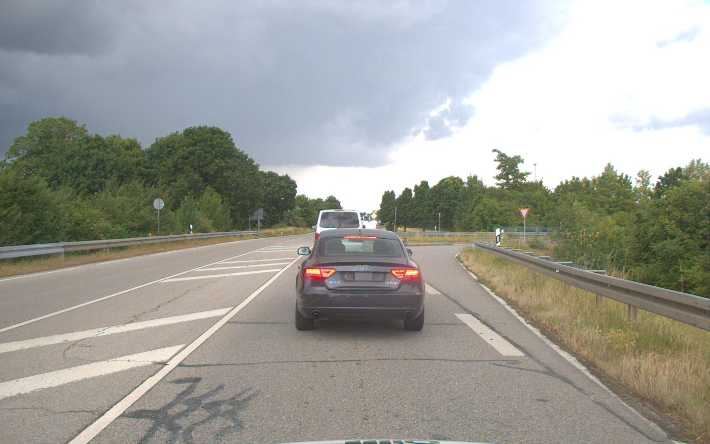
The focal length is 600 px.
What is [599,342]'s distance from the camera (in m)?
7.07

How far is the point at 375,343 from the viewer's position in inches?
300

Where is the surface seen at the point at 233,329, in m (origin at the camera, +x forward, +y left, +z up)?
(8.44, 1.80, -1.50)

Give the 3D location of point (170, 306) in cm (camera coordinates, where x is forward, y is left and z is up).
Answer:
(1070, 341, -150)

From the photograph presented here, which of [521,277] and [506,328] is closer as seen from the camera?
[506,328]

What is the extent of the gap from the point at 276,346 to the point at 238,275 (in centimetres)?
981

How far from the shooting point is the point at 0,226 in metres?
19.5

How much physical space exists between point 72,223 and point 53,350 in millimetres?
19453

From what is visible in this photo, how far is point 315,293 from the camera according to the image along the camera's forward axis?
24.8 ft

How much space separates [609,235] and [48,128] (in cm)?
6114

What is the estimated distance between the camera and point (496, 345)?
7594mm

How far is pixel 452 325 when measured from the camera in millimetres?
8814

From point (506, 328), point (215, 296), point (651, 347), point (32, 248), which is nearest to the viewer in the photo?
point (651, 347)

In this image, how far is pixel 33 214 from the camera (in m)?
23.1

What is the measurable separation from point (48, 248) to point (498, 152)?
5981cm

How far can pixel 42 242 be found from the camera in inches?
868

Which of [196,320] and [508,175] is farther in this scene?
[508,175]

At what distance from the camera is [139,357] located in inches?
260

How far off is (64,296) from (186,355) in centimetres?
667

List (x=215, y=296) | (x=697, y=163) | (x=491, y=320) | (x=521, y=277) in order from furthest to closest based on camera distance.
(x=697, y=163), (x=521, y=277), (x=215, y=296), (x=491, y=320)

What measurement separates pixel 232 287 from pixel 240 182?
52.9 m

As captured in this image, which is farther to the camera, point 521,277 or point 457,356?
point 521,277

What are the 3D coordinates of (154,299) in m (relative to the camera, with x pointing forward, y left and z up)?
(11.56, 4.00, -1.50)
